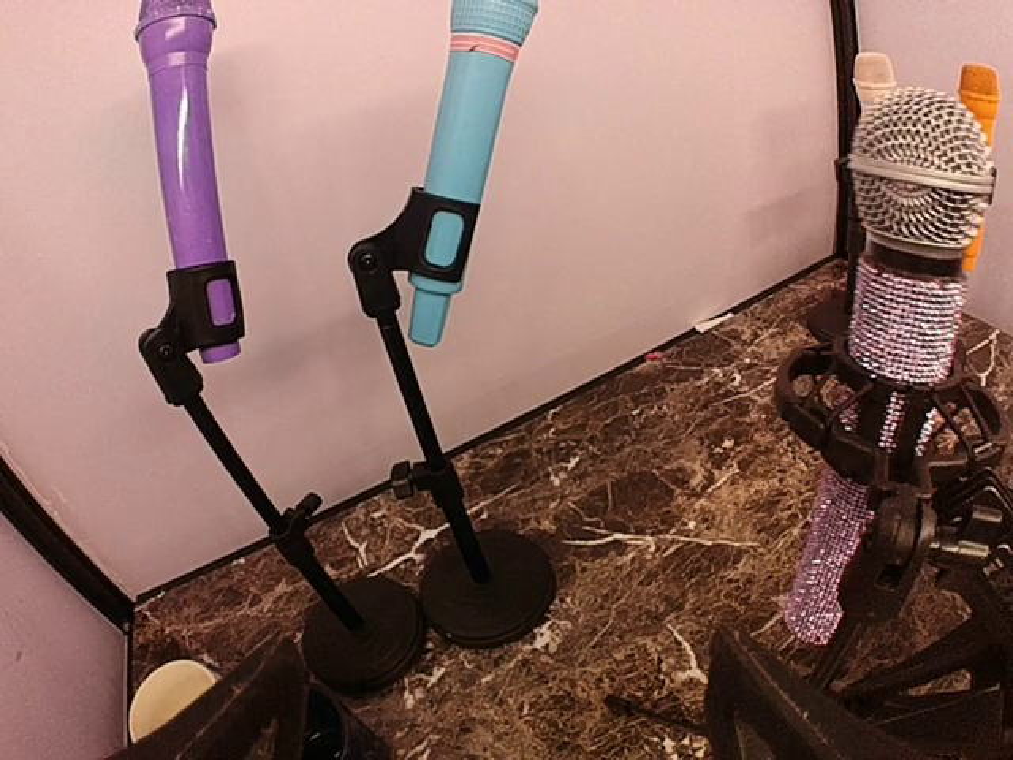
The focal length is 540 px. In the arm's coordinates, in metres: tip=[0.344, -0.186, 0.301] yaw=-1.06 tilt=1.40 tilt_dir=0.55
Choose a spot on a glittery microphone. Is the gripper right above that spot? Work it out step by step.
Glittery microphone: at (923, 173)
Going straight down, the gripper lands: below the image
Offset right in the image ≈ 0.151 m
Offset up in the image ≈ 0.098 m
Image right, in the arm's axes = (cos(yaw), sin(yaw)) = (cos(-1.06), sin(-1.06)) = (0.489, -0.872)
Image up, in the arm's axes = (-sin(yaw), cos(yaw)) = (0.872, 0.489)
Move = offset right × image right + offset up × image up = 0.151 × (0.489, -0.872) + 0.098 × (0.872, 0.489) = (0.159, -0.084) m
Goal = tip + move = (0.344, -0.186) + (0.159, -0.084) = (0.503, -0.270) m
Length of the move = √(0.159² + (-0.084)²) = 0.180 m
Lined up (within 0.02 m)? 0.180 ≥ 0.02, so no
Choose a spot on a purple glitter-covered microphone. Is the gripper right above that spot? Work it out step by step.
Purple glitter-covered microphone: at (174, 32)
Going straight down, the gripper lands: below the image
Offset right in the image ≈ -0.142 m
Offset up in the image ≈ 0.241 m
Image right, in the arm's axes = (cos(yaw), sin(yaw)) = (cos(-1.06), sin(-1.06)) = (0.489, -0.872)
Image up, in the arm's axes = (-sin(yaw), cos(yaw)) = (0.872, 0.489)
Move = offset right × image right + offset up × image up = -0.142 × (0.489, -0.872) + 0.241 × (0.872, 0.489) = (0.141, 0.242) m
Goal = tip + move = (0.344, -0.186) + (0.141, 0.242) = (0.485, 0.056) m
Length of the move = √(0.141² + 0.242²) = 0.280 m
Lined up (within 0.02 m)? 0.280 ≥ 0.02, so no
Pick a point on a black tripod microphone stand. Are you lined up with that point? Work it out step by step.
Black tripod microphone stand: at (364, 634)
Going straight down, the gripper lands: below the image
Offset right in the image ≈ -0.174 m
Offset up in the image ≈ 0.172 m
Image right, in the arm's axes = (cos(yaw), sin(yaw)) = (cos(-1.06), sin(-1.06)) = (0.489, -0.872)
Image up, in the arm's axes = (-sin(yaw), cos(yaw)) = (0.872, 0.489)
Move = offset right × image right + offset up × image up = -0.174 × (0.489, -0.872) + 0.172 × (0.872, 0.489) = (0.065, 0.236) m
Goal = tip + move = (0.344, -0.186) + (0.065, 0.236) = (0.409, 0.050) m
Length of the move = √(0.065² + 0.236²) = 0.245 m
Lined up (within 0.02 m)? 0.245 ≥ 0.02, so no
